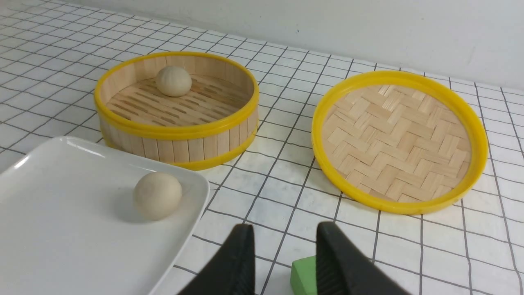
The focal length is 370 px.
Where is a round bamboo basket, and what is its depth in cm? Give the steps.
Pixel: (191, 130)
Edges: (96, 108), (257, 112)
Size in the image = sqrt((257 - 96)^2 + (112 - 108)^2) = 161 px
Physical size ≈ 20.2 cm
Depth = focal length * physical size / size in the image = 370 * 20.2 / 161 = 46.4 cm
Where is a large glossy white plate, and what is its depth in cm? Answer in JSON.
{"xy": [82, 248], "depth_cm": 37.3}
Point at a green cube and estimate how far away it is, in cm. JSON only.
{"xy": [303, 280], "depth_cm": 32.3}
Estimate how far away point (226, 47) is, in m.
0.779
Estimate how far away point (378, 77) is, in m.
0.527
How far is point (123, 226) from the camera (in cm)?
39.5
